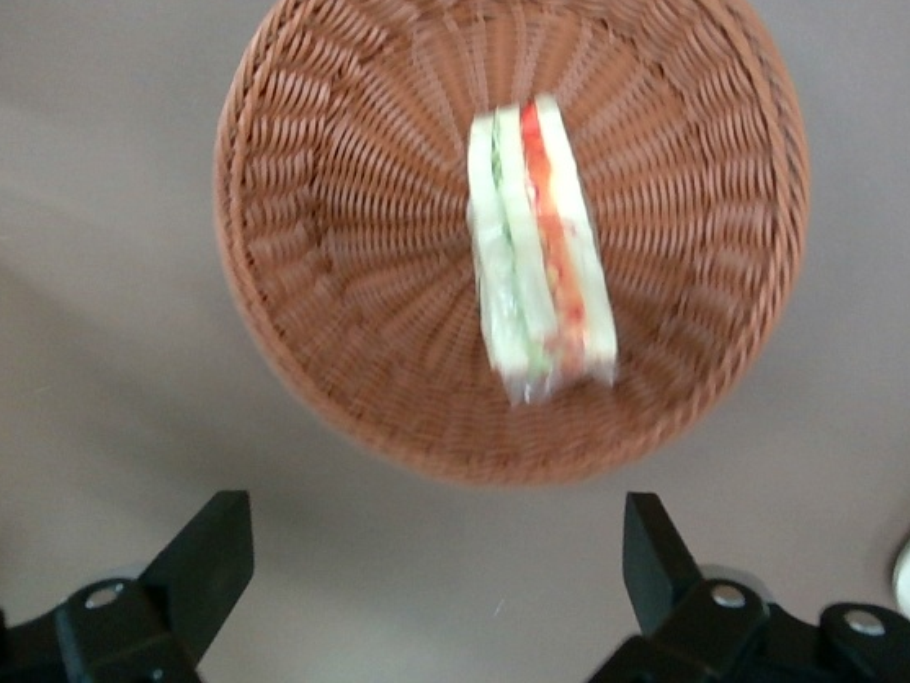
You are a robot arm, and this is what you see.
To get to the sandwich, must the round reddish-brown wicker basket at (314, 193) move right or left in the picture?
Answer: right
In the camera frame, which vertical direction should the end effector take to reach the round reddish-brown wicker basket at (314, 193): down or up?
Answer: up
